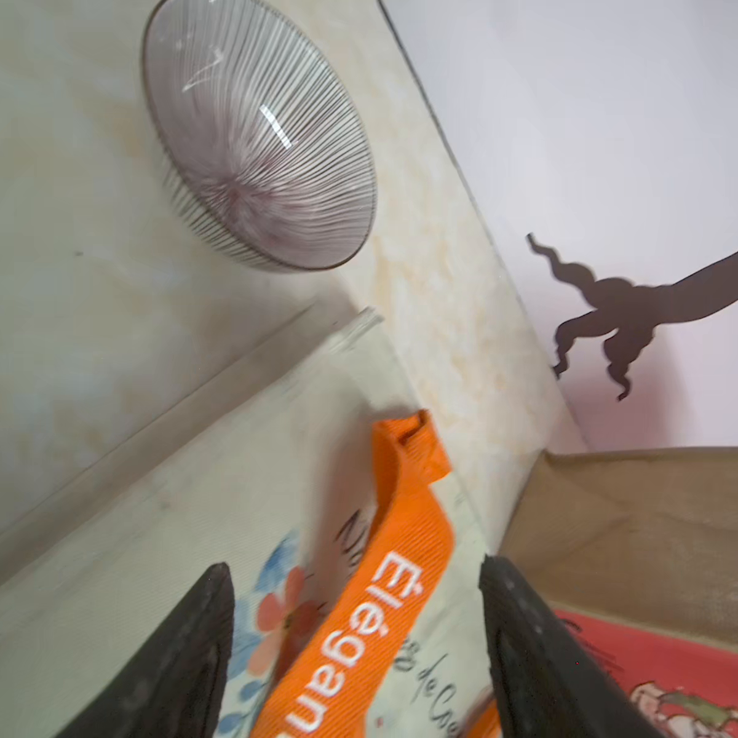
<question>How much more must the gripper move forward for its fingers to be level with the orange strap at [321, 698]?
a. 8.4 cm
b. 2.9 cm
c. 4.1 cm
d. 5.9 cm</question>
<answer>b.</answer>
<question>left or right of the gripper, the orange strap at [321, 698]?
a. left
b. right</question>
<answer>a.</answer>
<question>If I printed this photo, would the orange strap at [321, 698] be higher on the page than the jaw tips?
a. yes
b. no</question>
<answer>b.</answer>
